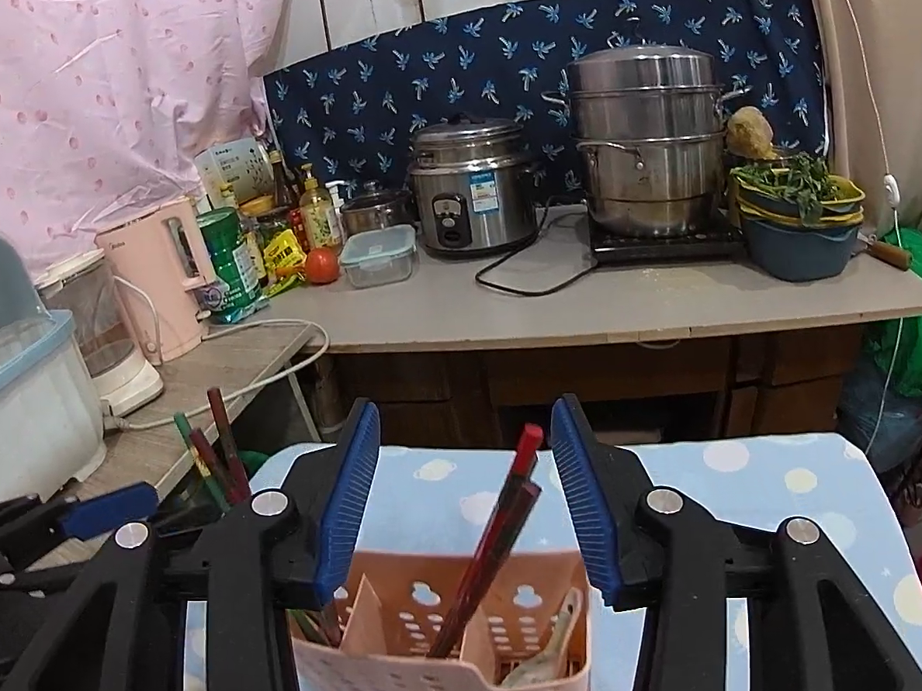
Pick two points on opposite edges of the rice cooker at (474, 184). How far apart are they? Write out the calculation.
Physical size ≈ 24.0 cm
Opposite edges: (411, 185), (532, 184)
Size in the image = √((532 - 411)² + (185 - 184)²) = 121 px
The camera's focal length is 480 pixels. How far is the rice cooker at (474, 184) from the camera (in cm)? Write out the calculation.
Depth = focal length · physical size / size in the image = 480 · 24.0 / 121 = 95.2 cm
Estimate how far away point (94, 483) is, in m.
0.404
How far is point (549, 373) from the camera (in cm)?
76.9
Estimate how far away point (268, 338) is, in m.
0.711
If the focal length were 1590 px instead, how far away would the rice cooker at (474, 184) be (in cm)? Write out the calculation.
Depth = focal length · physical size / size in the image = 1590 · 24.0 / 121 = 315.4 cm
